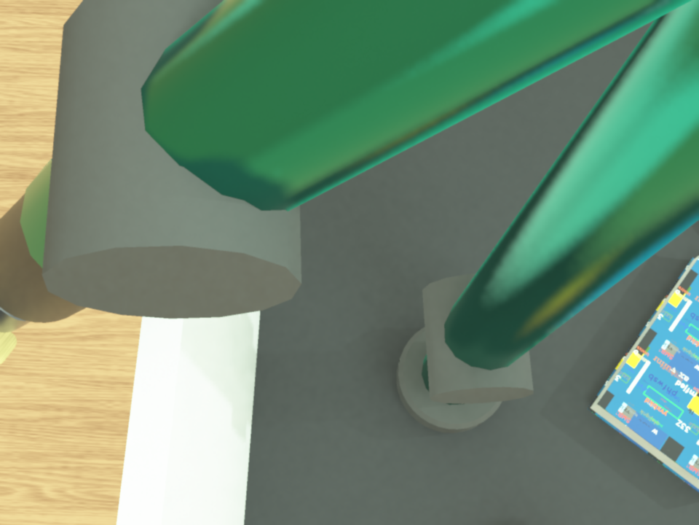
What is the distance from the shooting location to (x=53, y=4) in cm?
176.4

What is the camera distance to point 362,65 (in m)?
0.164

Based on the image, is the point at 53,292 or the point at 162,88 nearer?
the point at 162,88

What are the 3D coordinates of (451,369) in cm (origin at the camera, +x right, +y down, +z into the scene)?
(6.7, 7.0, 52.7)

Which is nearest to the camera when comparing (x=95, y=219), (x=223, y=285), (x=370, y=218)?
(x=95, y=219)

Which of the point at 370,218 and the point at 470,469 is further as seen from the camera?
the point at 370,218

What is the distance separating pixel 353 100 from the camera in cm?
17.1

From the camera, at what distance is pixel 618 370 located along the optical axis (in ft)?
2.302

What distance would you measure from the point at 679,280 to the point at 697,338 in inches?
2.56

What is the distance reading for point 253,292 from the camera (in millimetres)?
234

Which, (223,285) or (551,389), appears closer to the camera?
(223,285)

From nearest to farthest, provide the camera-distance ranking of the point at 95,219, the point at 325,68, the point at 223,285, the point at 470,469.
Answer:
the point at 325,68, the point at 95,219, the point at 223,285, the point at 470,469

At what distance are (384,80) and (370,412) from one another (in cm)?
55.9

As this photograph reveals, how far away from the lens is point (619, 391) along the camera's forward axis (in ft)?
2.218

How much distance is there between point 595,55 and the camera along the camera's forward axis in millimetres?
812

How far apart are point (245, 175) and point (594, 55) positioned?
2.297 feet

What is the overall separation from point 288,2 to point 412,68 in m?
0.031

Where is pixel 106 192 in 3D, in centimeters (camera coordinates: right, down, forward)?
(-6.0, -1.7, 19.9)

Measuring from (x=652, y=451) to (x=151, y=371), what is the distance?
0.474m

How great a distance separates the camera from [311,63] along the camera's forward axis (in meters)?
0.169

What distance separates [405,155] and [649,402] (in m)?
0.312

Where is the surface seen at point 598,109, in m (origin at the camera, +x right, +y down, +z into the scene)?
(0.083, -0.051, 0.266)

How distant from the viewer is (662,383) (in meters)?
0.679
